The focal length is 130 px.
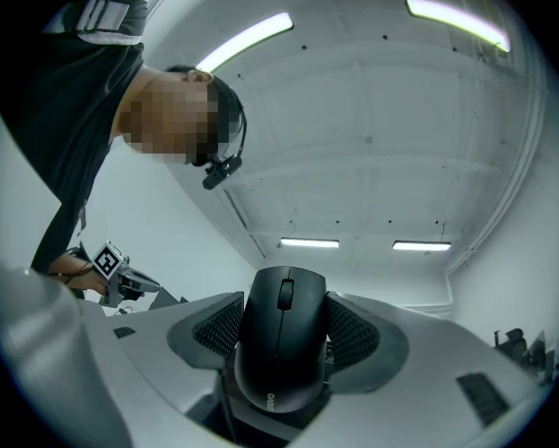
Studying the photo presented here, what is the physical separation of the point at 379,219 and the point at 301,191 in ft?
5.649

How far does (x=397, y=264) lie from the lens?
2.839m

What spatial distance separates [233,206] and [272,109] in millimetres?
2349

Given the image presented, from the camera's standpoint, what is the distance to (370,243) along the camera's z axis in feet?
9.175

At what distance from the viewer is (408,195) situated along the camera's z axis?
181.3cm

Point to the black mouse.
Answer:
[280, 354]

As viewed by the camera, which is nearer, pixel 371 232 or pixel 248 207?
pixel 371 232

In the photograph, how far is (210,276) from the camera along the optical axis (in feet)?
8.278

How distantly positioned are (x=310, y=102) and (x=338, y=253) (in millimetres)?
3378

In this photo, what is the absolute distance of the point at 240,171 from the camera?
2731 millimetres

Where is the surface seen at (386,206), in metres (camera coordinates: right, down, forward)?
(2.010, -0.326, 2.143)

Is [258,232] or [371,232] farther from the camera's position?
[258,232]

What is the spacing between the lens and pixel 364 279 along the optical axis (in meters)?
2.995

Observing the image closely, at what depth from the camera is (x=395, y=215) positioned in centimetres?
217.0

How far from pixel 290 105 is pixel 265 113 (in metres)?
0.427

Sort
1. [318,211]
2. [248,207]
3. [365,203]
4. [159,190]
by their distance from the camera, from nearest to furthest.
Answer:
[159,190] → [365,203] → [318,211] → [248,207]

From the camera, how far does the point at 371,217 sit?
2.409 m

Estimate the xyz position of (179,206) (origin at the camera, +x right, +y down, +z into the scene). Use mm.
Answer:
(-1719, -293, 2021)
